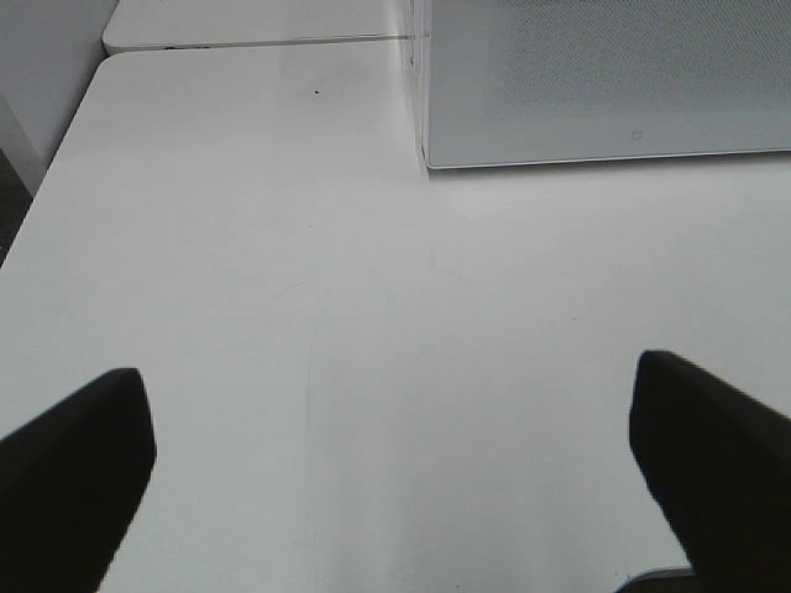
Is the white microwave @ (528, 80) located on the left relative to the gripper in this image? no
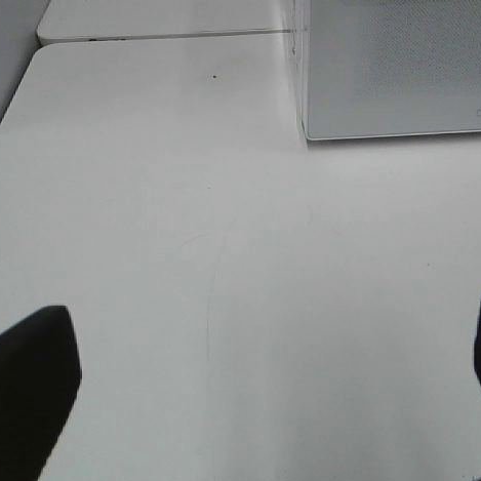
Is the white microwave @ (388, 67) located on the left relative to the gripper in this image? no
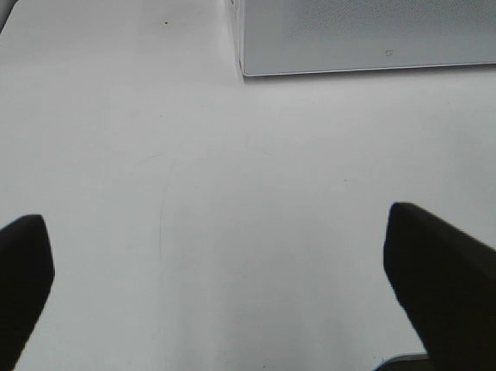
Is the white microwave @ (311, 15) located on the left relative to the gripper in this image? no
